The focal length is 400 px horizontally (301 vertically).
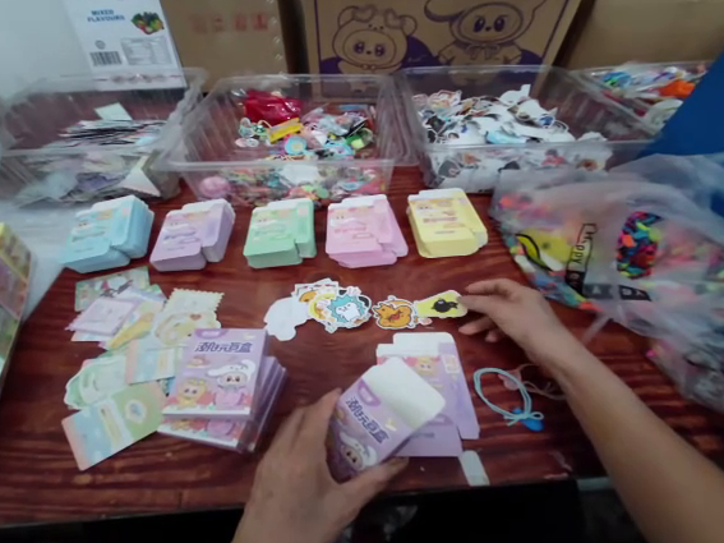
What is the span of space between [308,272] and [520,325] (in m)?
0.27

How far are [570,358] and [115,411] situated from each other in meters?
0.42

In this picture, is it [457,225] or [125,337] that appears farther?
[457,225]

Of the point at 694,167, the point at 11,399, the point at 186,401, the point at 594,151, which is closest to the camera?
the point at 186,401

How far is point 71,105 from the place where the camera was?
0.78m

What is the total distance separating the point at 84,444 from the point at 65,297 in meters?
0.24

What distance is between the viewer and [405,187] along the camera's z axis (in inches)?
26.83

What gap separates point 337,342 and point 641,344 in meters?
0.33

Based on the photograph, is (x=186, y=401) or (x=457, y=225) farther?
(x=457, y=225)

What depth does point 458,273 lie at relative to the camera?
534 mm

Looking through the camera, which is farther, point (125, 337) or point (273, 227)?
point (273, 227)

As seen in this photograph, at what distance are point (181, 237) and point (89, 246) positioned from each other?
115mm

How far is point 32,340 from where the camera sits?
1.452 feet

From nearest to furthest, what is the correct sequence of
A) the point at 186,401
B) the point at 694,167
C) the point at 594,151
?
the point at 186,401 < the point at 694,167 < the point at 594,151

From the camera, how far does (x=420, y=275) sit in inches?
21.00

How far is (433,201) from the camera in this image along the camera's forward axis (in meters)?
0.58

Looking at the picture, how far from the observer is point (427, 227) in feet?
1.77

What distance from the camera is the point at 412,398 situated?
1.047 feet

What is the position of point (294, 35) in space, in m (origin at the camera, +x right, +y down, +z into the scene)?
(-0.170, -0.806, 0.945)

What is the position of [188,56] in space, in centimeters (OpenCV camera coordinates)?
(-40.4, -67.1, 85.0)

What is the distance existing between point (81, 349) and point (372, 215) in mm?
407

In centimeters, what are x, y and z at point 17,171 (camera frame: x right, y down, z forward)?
(-54.0, -20.8, 57.2)

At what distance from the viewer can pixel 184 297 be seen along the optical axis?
0.49 m
